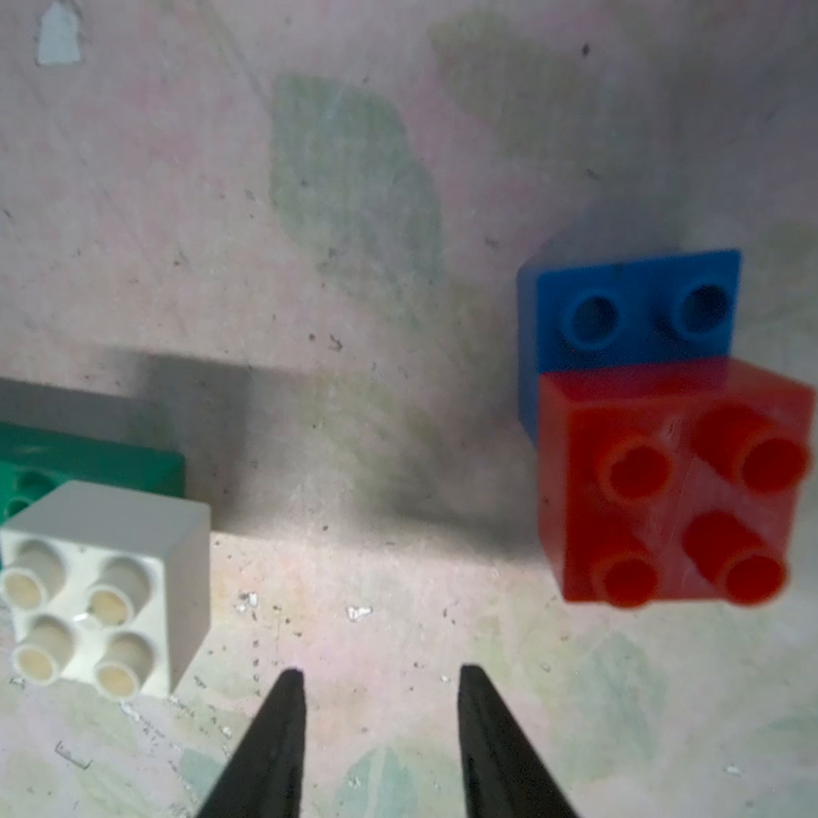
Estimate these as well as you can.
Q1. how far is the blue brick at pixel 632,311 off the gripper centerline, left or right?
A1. 1.7 in to the right, roughly.

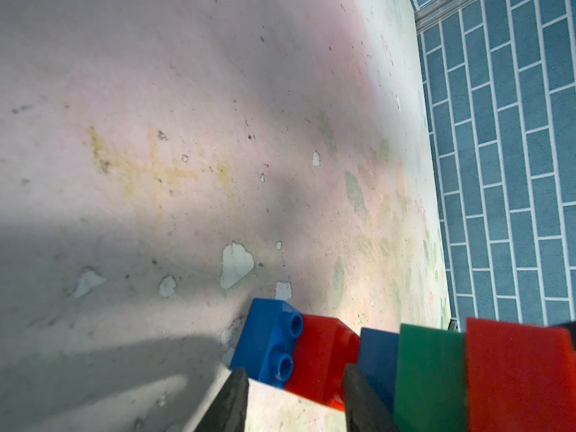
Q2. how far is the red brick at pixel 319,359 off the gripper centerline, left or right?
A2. 0.4 in to the right, roughly.

